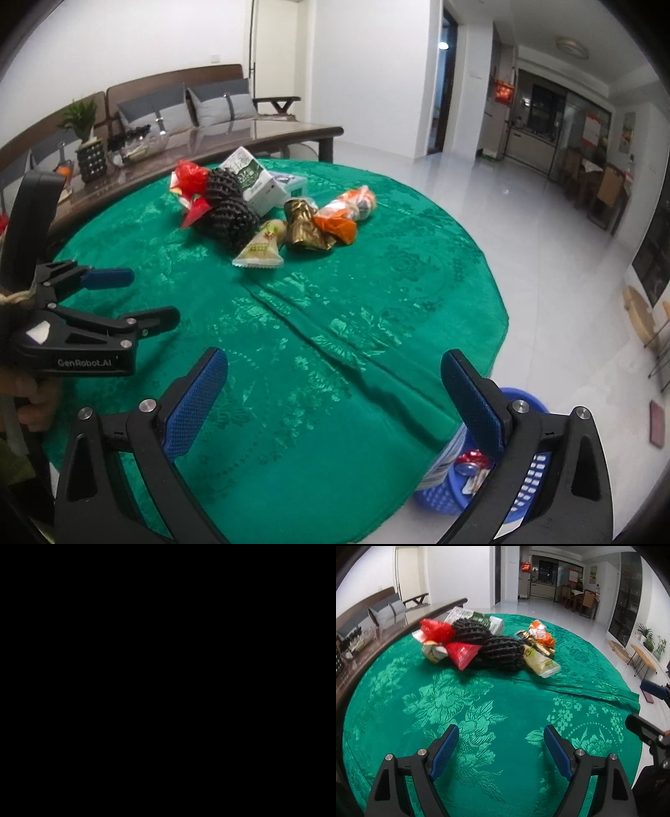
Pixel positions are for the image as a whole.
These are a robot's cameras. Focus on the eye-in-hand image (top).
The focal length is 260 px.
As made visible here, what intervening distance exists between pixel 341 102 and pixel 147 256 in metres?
2.894

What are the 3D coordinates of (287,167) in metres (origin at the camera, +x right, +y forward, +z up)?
(-0.096, 0.510, 0.233)

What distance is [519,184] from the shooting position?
8.119ft

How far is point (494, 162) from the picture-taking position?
10.541 ft

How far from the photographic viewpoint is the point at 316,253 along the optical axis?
0.269 m

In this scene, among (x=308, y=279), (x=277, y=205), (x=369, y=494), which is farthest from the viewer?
(x=277, y=205)

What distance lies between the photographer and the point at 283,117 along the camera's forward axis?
1.739 metres

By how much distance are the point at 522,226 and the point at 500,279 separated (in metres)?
0.904

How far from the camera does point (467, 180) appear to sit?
2129 millimetres

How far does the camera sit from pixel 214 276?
0.230 m

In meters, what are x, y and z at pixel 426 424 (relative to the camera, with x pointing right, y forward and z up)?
(0.054, 0.124, -0.084)

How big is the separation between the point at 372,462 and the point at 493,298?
19.8 centimetres

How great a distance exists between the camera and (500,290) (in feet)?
3.097

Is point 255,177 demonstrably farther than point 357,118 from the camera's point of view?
No

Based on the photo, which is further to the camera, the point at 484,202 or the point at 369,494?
the point at 484,202

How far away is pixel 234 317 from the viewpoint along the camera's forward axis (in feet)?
0.632

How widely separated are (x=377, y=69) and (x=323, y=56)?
0.745 metres
